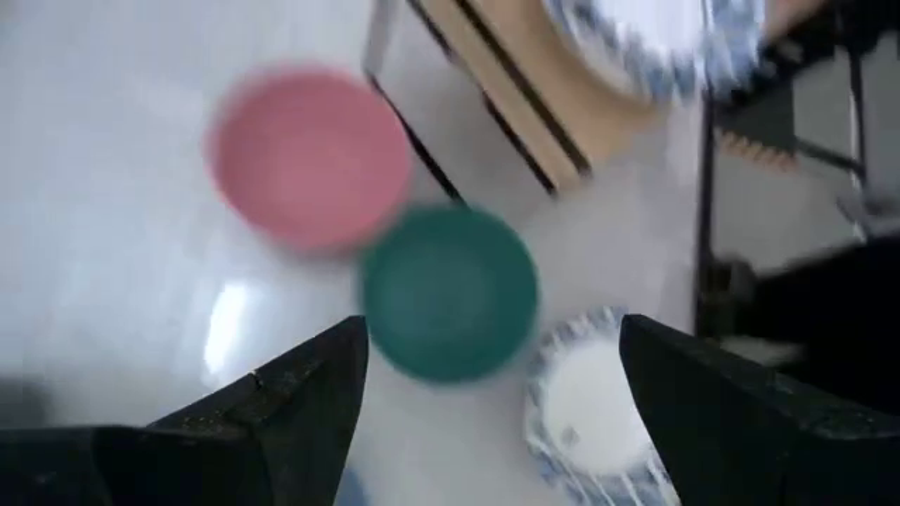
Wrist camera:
To drag the patterned bowl at pixel (661, 75) toward the centre of the photo, which way should it be pulled, left or right?

Left

Drag the patterned bowl at pixel (661, 75) horizontally toward the nearest side edge of the frame. Which of its sides is at the front, left or right?

Right

Which way must the camera pan, right or left, for the red bowl at pixel (311, 160) to leave the frame without ever passing the middle?

Right

